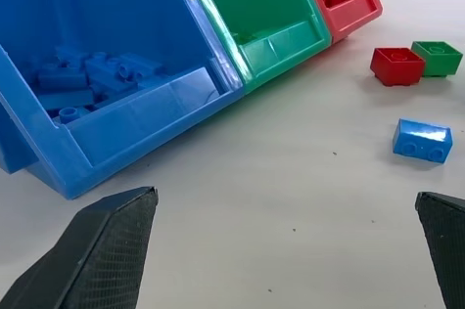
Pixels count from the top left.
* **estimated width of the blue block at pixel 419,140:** 2.2cm.
